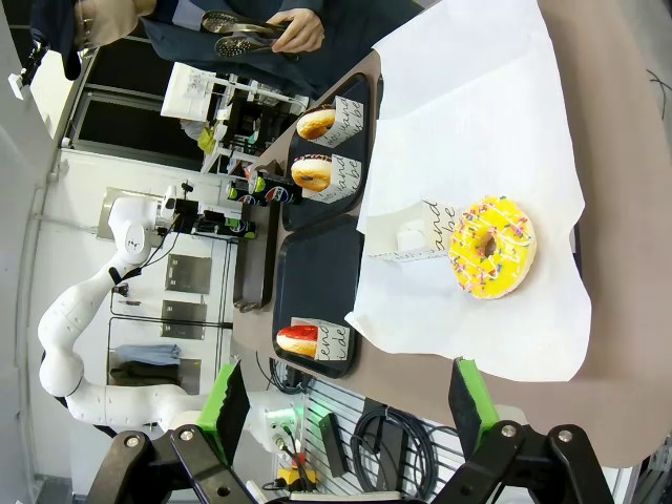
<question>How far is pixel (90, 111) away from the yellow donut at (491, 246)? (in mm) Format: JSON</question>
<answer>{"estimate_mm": 4232}</answer>
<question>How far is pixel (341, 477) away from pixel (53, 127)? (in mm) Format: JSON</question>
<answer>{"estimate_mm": 3704}</answer>
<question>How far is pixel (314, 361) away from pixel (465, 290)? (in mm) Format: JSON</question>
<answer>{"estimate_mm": 380}</answer>
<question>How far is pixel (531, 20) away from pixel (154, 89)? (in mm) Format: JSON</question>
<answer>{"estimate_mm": 4162}</answer>
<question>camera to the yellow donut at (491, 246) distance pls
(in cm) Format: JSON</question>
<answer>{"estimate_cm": 32.9}</answer>
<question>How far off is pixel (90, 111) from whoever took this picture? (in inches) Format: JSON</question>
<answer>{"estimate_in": 127.3}</answer>
